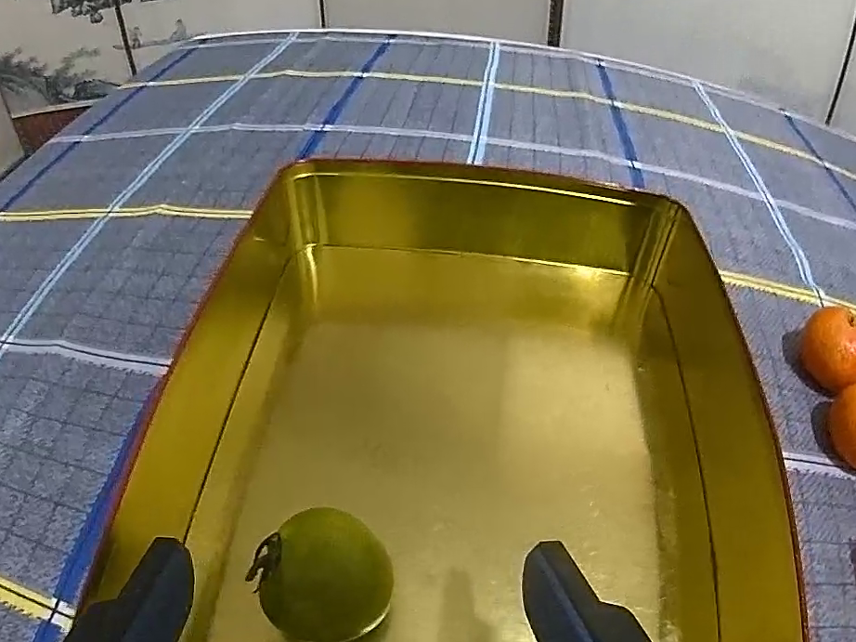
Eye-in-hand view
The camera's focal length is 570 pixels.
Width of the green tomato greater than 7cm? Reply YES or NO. NO
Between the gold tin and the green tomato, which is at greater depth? the gold tin
